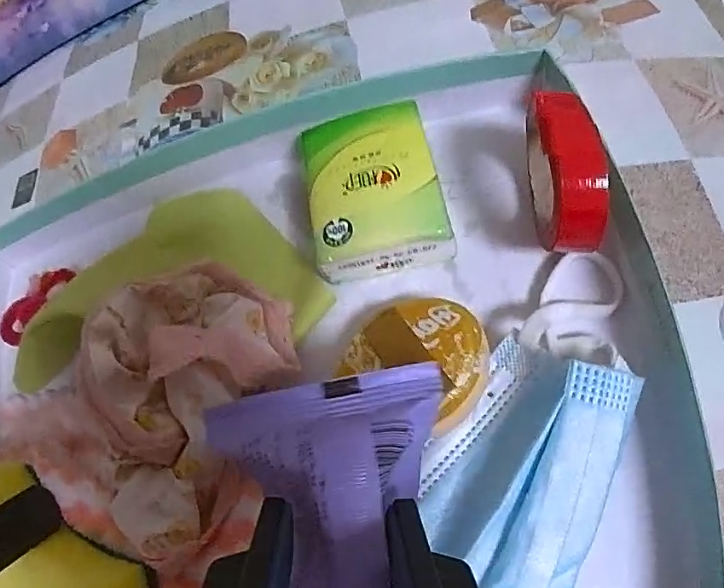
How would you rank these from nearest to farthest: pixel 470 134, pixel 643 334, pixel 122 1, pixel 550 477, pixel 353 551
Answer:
pixel 353 551
pixel 550 477
pixel 643 334
pixel 470 134
pixel 122 1

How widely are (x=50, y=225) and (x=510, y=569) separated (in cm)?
25.2

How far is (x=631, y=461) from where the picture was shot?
15.2 cm

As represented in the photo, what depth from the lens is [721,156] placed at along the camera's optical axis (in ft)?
0.615

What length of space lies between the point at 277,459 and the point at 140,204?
0.167 metres

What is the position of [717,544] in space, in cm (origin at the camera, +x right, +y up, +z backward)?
(10.5, -6.7, -11.3)

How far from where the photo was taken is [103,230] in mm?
238

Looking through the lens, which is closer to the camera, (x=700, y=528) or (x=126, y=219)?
(x=700, y=528)

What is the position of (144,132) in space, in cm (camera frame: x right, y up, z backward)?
(-11.7, 9.3, -26.2)

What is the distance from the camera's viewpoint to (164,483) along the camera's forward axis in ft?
0.462

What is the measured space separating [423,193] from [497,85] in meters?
0.069

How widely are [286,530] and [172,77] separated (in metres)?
0.267

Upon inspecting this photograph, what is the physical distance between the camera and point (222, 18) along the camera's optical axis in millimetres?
287

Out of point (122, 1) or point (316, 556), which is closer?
point (316, 556)

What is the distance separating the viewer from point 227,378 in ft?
0.490

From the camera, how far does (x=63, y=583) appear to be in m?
0.134

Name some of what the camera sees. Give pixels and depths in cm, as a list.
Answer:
- green tissue pack (379, 192): 18.2 cm
- pink cloth (170, 388): 14.5 cm
- purple packet (336, 526): 10.7 cm

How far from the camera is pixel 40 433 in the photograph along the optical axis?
0.191 metres
